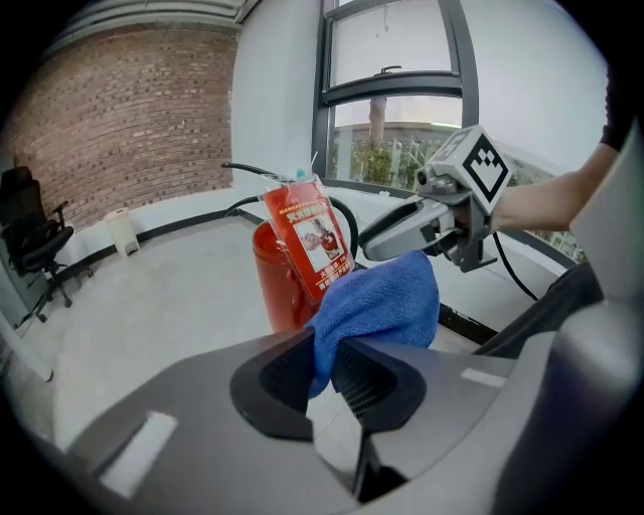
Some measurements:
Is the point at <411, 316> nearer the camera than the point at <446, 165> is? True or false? True
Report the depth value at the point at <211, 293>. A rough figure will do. 60cm or so.
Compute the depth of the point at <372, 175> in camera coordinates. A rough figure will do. The depth is 87cm.
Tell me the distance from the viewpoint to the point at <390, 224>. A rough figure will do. Maybe 20cm.
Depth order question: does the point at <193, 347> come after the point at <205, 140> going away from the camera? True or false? False
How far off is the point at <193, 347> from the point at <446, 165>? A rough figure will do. About 74cm apart.
